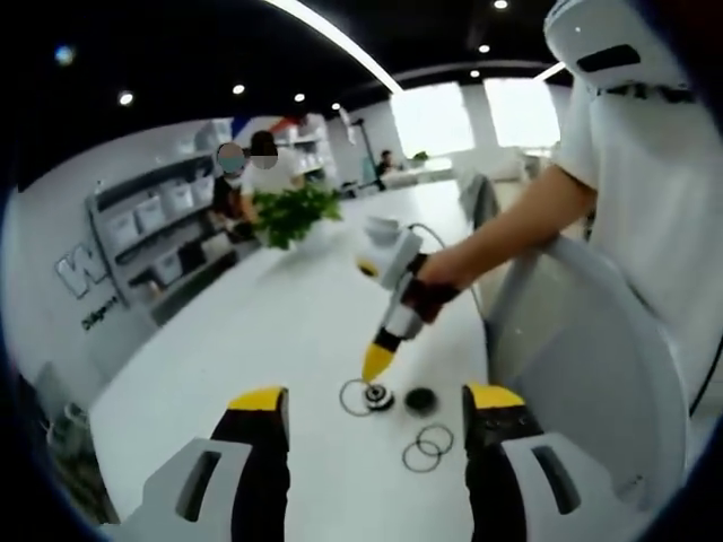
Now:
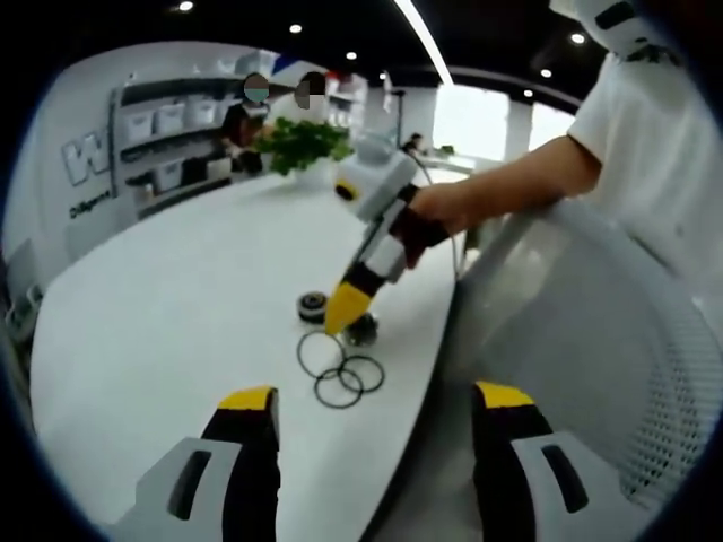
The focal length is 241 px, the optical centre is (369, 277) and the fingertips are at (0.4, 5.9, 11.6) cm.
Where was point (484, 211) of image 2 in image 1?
[486, 265]
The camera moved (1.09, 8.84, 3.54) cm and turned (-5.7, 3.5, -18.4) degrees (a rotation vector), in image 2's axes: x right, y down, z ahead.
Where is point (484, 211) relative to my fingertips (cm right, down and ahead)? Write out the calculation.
Match in image 1: (486, 265)
Lens distortion: too large to triangulate
Depth ~ 24.3 cm
Right of the camera ~ 12.9 cm
Down from the camera ~ -7.5 cm
Offset = (right, down, depth) - fingertips = (12.9, -7.5, 24.3) - (0.4, 5.9, 11.6) = (12.5, -13.4, 12.7) cm
Is that point where the fingertips would close? no
